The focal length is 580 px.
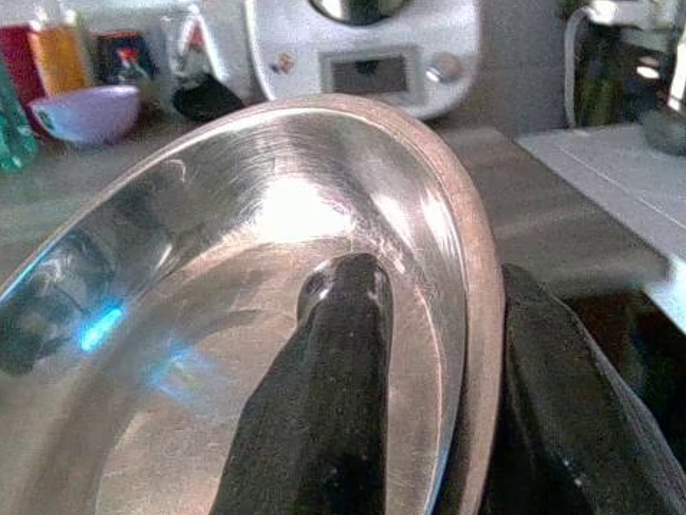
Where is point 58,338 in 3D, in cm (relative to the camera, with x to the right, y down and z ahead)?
(-9.1, 2.6, 18.9)

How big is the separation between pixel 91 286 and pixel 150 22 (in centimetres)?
82.2

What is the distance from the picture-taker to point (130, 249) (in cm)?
19.2

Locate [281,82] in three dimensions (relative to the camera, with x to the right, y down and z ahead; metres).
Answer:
(-0.073, -0.209, 0.694)

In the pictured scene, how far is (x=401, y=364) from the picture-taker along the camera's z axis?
0.117m

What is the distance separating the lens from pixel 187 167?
0.593 ft

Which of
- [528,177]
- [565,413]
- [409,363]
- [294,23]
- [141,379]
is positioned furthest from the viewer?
[294,23]

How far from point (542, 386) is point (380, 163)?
7.3 centimetres

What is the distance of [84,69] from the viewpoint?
87.1 centimetres

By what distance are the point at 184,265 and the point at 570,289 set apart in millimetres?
251

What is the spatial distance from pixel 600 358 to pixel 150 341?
15.0cm

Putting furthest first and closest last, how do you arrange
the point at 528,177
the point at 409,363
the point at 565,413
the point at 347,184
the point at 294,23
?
the point at 294,23 > the point at 528,177 > the point at 347,184 > the point at 409,363 > the point at 565,413

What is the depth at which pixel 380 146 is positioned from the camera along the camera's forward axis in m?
0.124

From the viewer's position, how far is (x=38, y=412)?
0.588 ft

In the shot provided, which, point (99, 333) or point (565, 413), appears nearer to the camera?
point (565, 413)

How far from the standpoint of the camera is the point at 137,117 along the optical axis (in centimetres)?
82.6

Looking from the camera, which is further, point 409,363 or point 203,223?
point 203,223

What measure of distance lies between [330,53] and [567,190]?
35.8 cm

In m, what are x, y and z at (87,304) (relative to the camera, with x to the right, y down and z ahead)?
(-0.083, 0.015, 0.192)

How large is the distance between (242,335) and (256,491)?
111 millimetres

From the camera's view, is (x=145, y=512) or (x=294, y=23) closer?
(x=145, y=512)

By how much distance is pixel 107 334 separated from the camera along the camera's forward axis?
0.626 ft

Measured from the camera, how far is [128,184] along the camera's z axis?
0.613ft
